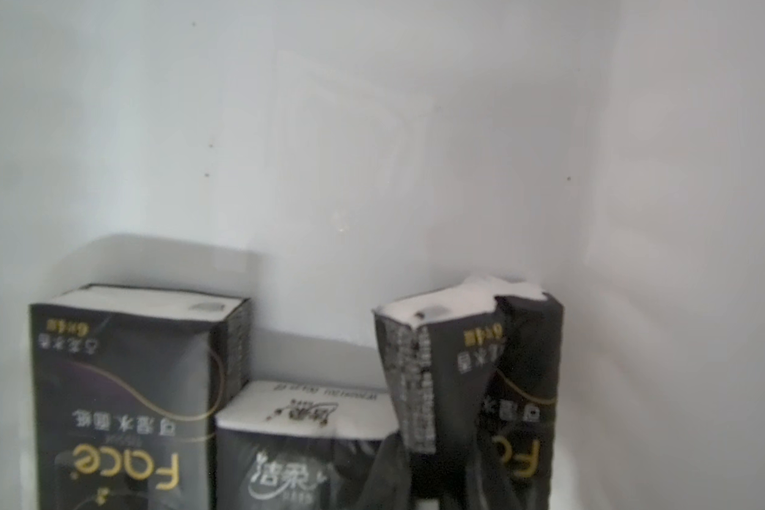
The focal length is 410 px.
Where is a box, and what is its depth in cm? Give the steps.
Location: (141, 356)
Edge pixels: (36, 419), (214, 432)
Apparent size = √((214 - 36)² + (432 - 419)²) = 178 px
Physical size ≈ 4.4 cm
Distance from the camera = focal length × physical size / apparent size = 410 × 4.4 / 178 = 10.1 cm
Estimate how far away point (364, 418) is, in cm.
10.2
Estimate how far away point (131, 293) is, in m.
0.108
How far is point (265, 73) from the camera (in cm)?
10.6
